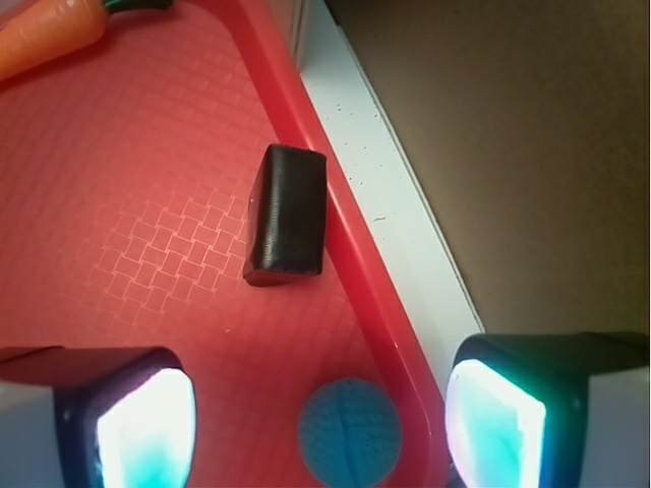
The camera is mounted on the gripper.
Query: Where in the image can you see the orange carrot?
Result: [46, 35]
